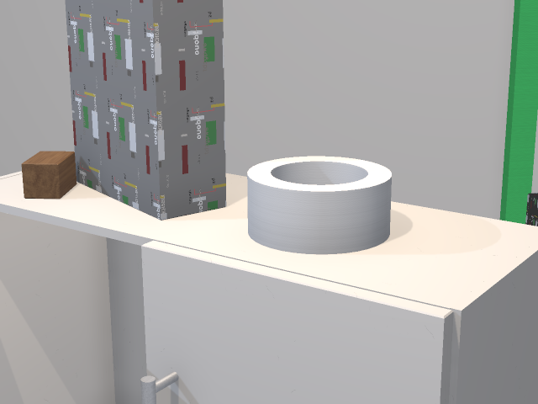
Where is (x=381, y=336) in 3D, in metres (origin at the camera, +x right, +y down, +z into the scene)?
(0.072, 0.087, 0.596)

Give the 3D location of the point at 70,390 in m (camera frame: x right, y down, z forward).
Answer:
(-0.220, 0.209, 1.021)

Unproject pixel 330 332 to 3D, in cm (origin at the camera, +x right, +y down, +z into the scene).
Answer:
(4.1, 8.8, 61.9)

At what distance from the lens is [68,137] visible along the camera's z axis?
4302mm

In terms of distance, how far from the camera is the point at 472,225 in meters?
0.75

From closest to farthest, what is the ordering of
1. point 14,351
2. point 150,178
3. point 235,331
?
1. point 235,331
2. point 150,178
3. point 14,351

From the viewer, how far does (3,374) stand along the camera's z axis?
938 mm

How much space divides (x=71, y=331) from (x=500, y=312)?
0.53 meters

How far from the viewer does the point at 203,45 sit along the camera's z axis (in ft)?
2.46

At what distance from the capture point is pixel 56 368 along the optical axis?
999mm

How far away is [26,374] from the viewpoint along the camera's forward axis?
0.96 meters

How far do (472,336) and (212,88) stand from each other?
0.996 feet

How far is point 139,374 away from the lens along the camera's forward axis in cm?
105.2

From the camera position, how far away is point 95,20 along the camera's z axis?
79.6 cm

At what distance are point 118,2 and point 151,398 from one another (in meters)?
0.32

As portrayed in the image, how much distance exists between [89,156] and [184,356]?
0.24 m

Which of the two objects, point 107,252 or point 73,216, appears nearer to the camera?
point 73,216

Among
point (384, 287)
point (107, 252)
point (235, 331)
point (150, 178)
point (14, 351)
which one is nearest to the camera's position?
point (384, 287)

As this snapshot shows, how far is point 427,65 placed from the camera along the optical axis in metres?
3.77

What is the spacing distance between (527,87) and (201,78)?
3.13 metres

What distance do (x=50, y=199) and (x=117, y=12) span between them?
182 mm

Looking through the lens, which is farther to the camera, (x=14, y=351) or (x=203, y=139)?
(x=14, y=351)
